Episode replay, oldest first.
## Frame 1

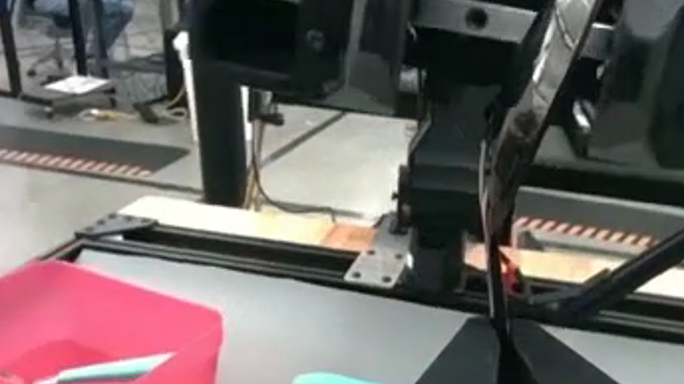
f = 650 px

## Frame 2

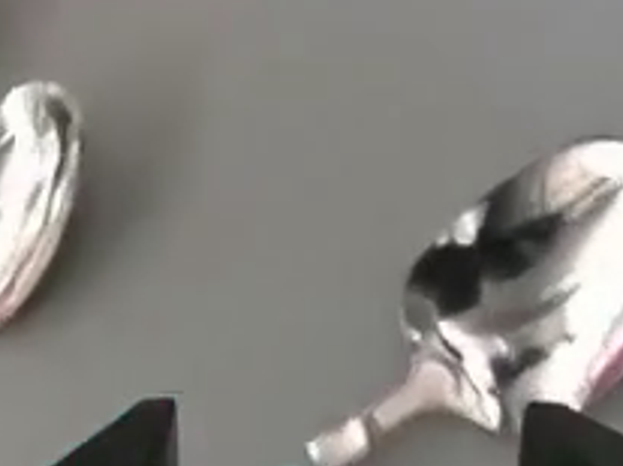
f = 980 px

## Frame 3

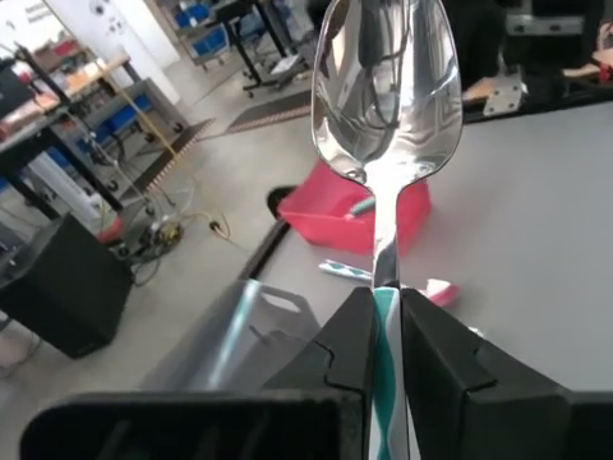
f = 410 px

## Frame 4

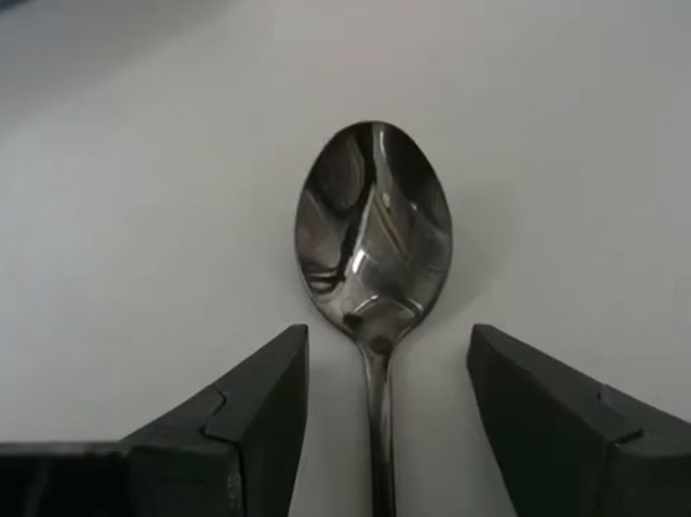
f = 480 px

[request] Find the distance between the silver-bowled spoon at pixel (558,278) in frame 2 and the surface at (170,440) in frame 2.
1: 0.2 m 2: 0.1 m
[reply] 2
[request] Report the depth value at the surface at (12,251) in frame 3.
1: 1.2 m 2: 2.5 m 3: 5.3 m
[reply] 2
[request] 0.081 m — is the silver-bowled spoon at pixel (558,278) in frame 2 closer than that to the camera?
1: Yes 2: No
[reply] 2
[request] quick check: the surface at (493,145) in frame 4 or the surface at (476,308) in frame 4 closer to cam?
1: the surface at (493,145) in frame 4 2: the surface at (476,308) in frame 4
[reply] 2
